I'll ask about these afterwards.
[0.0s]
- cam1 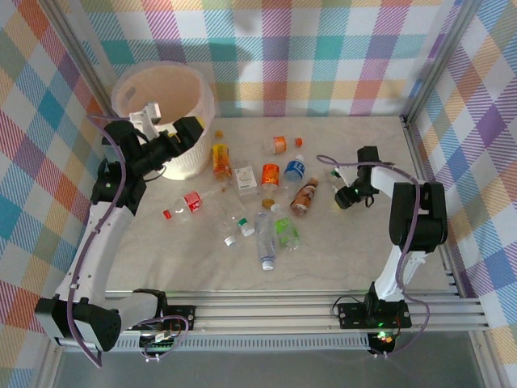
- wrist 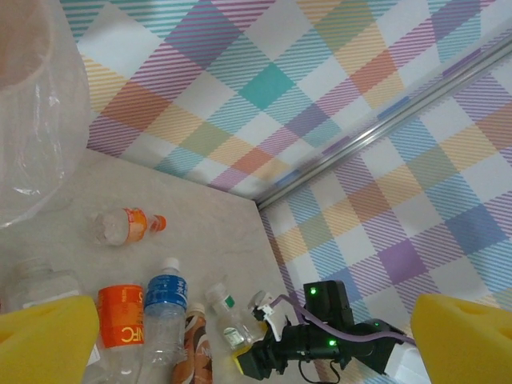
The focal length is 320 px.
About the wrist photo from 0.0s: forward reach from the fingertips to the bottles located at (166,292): 29 cm
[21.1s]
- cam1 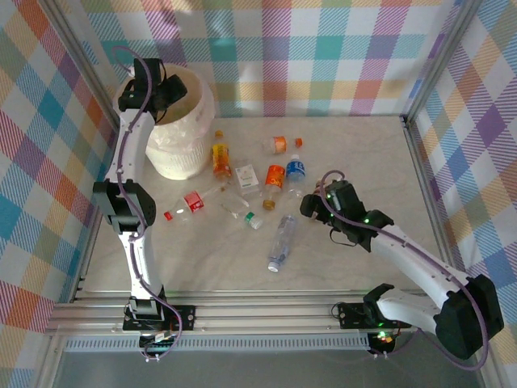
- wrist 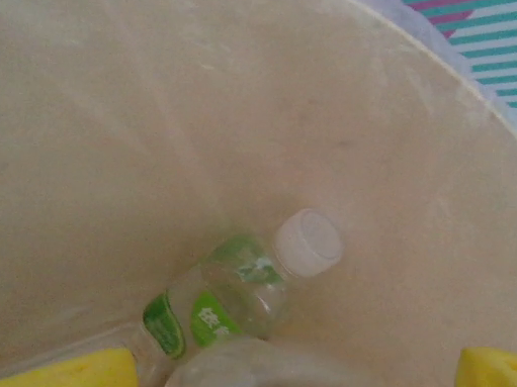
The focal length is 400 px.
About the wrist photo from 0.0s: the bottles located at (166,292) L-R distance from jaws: left: 13 cm
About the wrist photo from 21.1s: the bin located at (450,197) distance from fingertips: 9 cm
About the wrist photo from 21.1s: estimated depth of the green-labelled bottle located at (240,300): 21 cm
